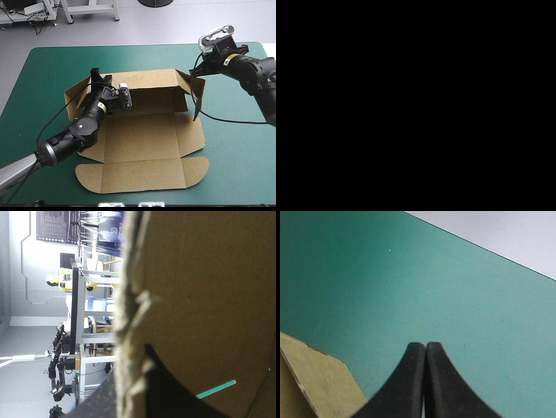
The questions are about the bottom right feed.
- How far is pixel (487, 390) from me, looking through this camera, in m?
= 0.435
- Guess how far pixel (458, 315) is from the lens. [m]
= 0.487
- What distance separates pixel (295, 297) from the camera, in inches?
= 17.8
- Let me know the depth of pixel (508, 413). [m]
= 0.424
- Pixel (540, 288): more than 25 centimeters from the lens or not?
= Yes
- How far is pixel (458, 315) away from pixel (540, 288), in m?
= 0.177
